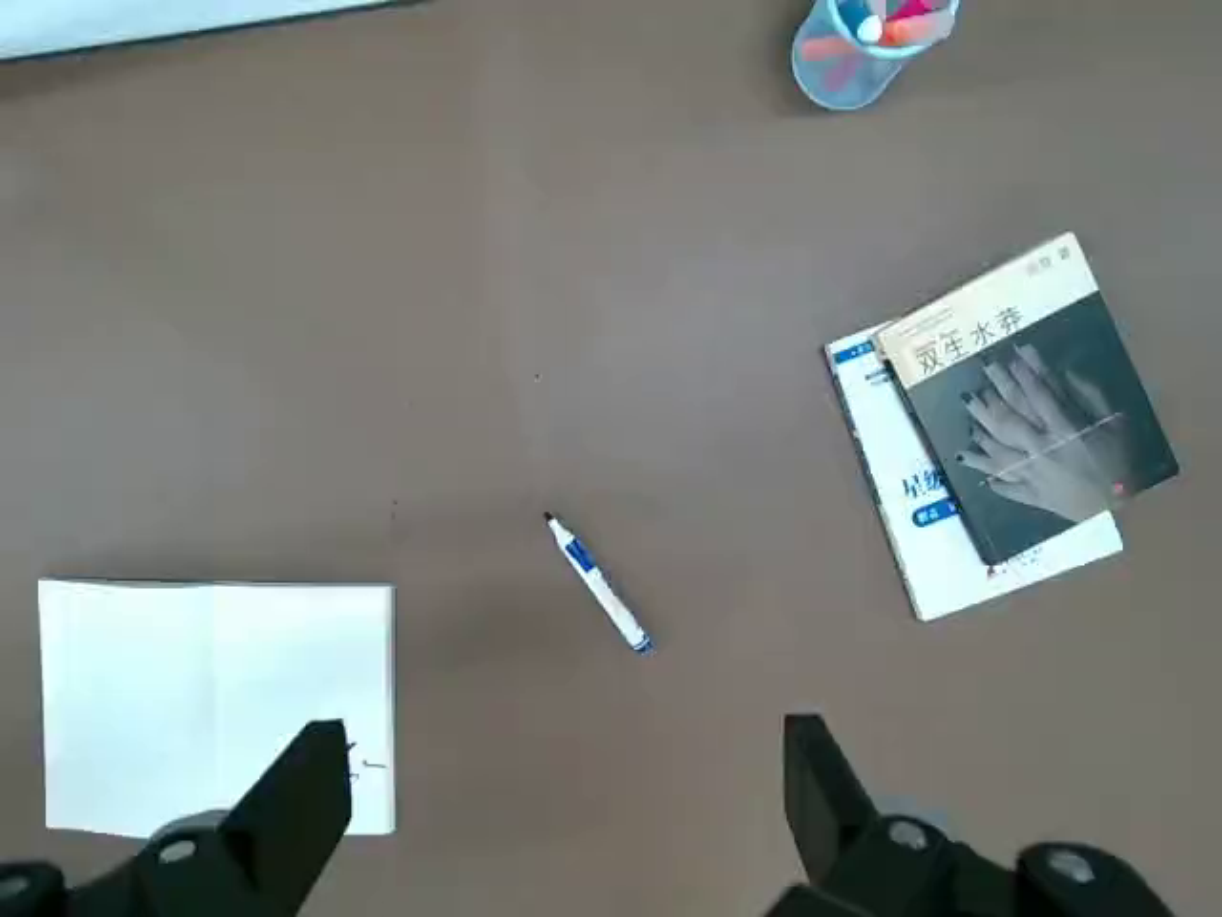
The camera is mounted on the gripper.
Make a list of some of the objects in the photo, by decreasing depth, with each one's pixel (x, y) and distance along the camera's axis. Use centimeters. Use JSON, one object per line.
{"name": "open white notebook", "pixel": [163, 702], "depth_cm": 60.4}
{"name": "white book", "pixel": [938, 562], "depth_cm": 59.7}
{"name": "white blue marker", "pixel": [579, 556], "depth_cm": 59.0}
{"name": "dark gray book", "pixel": [1022, 384], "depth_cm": 57.1}
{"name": "colored marker", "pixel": [837, 77], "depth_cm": 54.7}
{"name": "blue plastic cup", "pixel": [837, 71], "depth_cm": 53.9}
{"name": "colored marker", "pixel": [821, 46], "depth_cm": 52.8}
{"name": "colored marker", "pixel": [928, 27], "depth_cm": 48.5}

